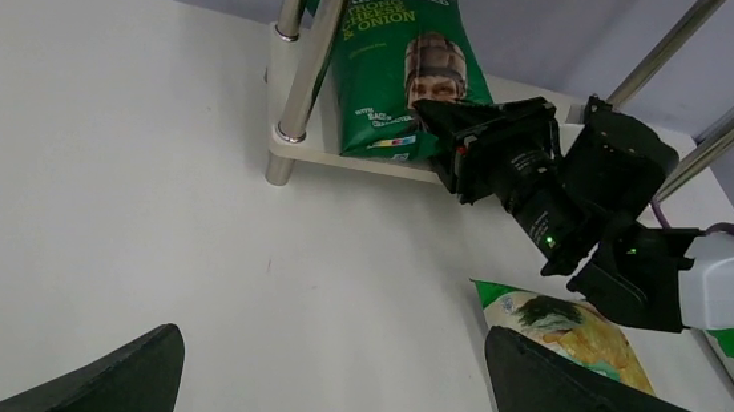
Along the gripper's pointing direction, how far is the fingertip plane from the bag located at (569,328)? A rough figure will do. 180mm
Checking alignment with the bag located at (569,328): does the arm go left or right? Right
